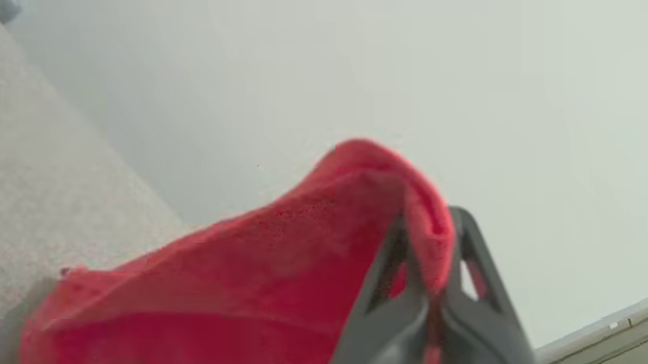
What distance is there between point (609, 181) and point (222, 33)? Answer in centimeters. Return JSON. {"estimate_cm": 61.8}
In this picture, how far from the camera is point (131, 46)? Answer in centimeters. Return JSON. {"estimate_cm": 71.3}
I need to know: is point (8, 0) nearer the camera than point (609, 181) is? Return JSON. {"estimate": true}
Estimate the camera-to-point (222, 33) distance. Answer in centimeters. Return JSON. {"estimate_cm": 71.0}
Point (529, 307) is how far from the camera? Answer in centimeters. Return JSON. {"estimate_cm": 98.9}
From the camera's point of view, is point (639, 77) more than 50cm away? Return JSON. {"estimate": true}
